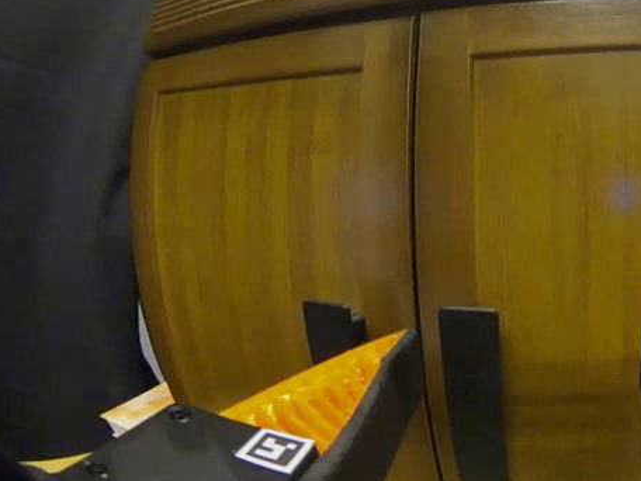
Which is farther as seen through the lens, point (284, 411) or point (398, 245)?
point (398, 245)

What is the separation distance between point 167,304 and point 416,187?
0.861 ft

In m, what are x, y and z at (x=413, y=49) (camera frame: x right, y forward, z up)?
(0.049, 0.242, 0.126)

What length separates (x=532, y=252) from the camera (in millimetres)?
213

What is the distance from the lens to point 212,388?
14.98 inches

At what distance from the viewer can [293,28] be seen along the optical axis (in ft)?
0.966

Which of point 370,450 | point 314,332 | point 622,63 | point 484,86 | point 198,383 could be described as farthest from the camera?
point 198,383

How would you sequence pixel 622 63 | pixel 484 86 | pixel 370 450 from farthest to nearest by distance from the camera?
pixel 484 86 > pixel 622 63 > pixel 370 450

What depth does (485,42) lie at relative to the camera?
0.214 meters

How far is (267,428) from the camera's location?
0.109 m

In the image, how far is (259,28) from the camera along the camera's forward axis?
0.308 metres

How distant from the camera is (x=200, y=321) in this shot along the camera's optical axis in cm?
36.8

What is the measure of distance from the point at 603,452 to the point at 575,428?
27 millimetres

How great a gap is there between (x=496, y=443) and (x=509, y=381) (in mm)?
46

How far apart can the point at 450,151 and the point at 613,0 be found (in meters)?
0.134

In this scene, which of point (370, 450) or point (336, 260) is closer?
point (370, 450)

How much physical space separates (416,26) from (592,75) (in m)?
0.114

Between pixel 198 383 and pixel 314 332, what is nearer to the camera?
pixel 314 332

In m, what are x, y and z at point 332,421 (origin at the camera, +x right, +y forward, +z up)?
(-0.002, 0.113, -0.053)

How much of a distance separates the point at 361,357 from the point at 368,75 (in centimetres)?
18.9

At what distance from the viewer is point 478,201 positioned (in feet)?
0.742

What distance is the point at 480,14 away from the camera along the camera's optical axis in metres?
0.215

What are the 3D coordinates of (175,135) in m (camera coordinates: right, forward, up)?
(-0.127, 0.359, 0.086)
